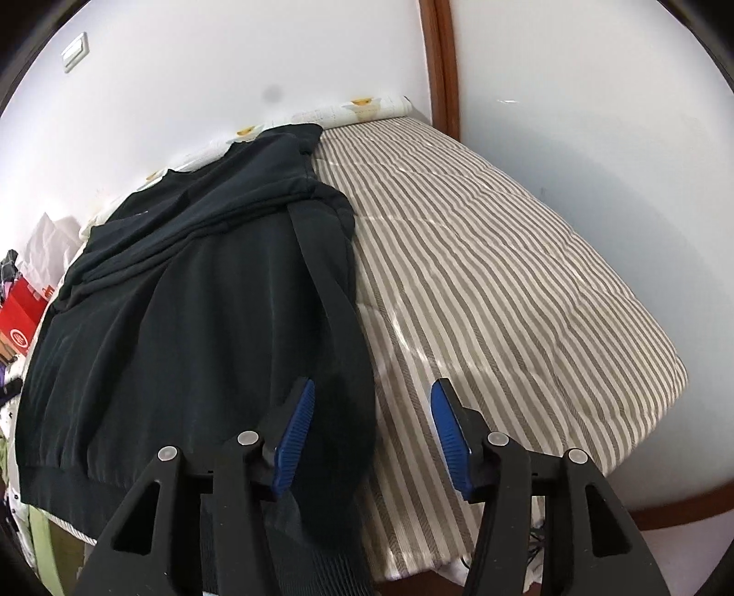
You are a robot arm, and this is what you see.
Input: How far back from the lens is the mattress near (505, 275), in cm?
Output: about 19.2 centimeters
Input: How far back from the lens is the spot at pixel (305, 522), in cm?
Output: about 9.6 centimeters
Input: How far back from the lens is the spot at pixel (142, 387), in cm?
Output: about 14.4 centimeters
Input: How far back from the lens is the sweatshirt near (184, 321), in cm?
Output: about 17.2 centimeters
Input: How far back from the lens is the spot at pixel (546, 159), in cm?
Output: about 35.3 centimeters
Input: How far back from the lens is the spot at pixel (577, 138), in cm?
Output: about 26.6 centimeters
